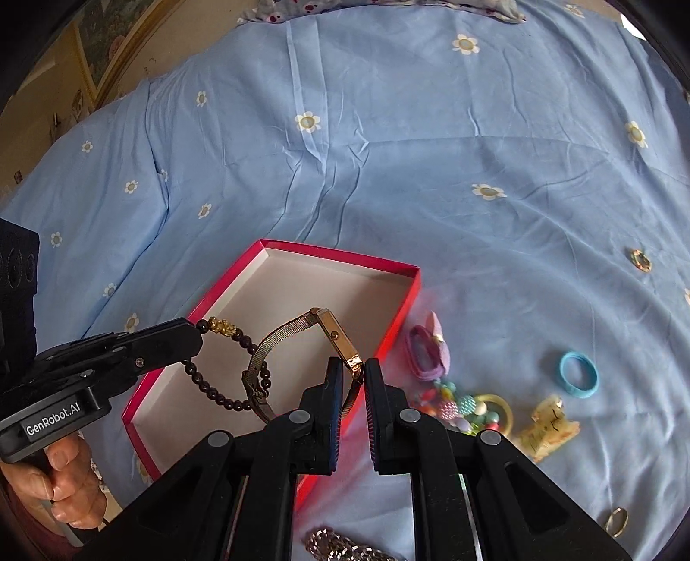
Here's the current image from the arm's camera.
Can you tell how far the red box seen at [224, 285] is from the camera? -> 291 mm
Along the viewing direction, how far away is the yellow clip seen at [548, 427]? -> 113 mm
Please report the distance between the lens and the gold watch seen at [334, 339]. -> 117 mm
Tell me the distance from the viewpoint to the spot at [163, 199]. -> 614 mm
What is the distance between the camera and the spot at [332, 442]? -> 72 mm
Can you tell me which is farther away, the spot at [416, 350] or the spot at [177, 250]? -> the spot at [177, 250]
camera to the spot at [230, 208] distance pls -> 498 mm
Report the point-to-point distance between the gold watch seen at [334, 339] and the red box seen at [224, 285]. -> 227 mm
